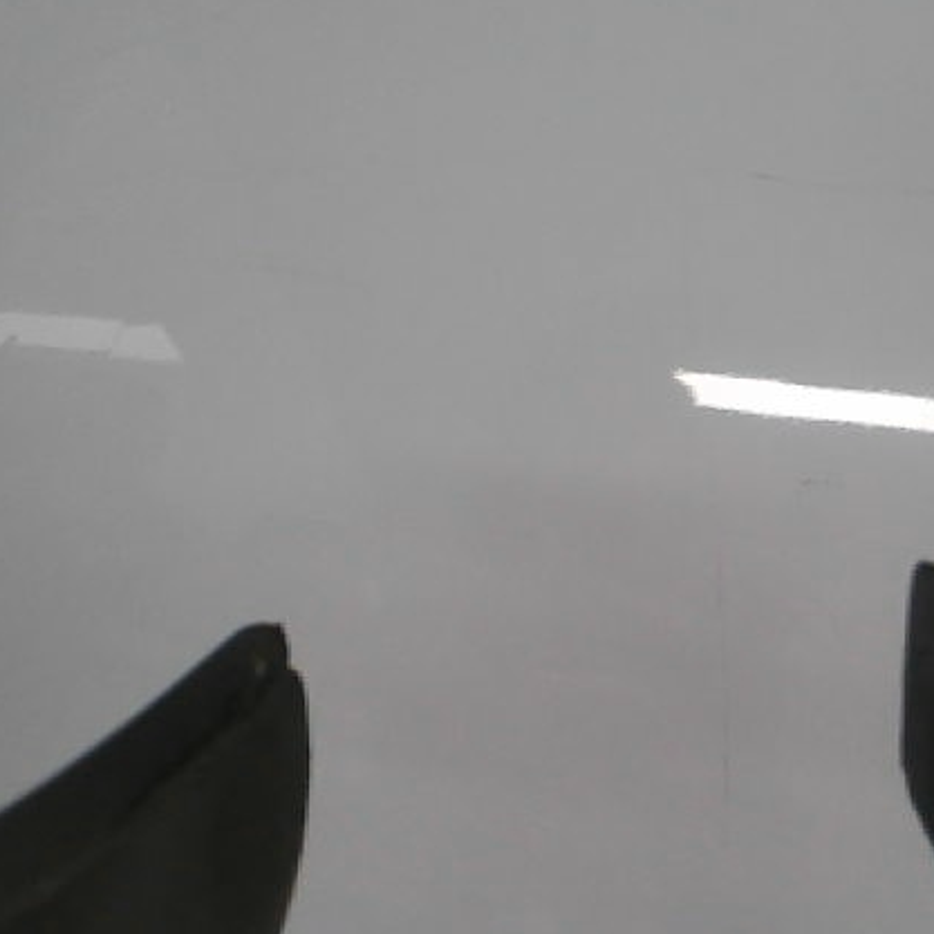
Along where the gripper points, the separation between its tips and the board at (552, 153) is 29 cm.
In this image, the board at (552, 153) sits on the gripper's left.
